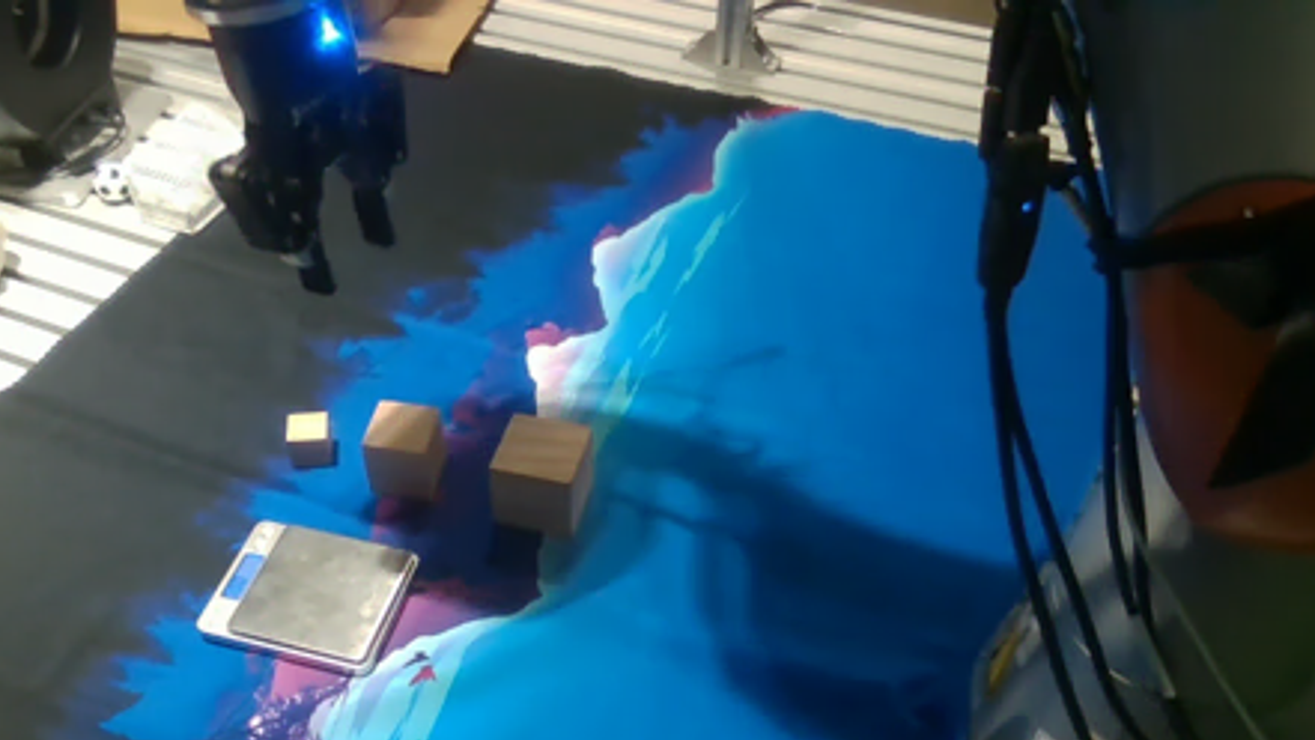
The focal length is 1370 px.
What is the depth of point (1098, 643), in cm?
67.1
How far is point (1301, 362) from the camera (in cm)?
46.5
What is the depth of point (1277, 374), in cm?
47.0
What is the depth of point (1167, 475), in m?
0.517
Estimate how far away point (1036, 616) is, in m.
0.716
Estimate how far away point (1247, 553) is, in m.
0.507
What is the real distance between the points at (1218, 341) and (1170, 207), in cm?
5.0
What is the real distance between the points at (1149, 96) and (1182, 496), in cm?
14.6
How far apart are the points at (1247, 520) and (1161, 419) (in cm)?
4.7
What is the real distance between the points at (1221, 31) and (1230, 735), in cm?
34.4
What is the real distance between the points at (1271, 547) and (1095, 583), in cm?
18.0
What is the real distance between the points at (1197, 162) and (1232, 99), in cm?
2.3
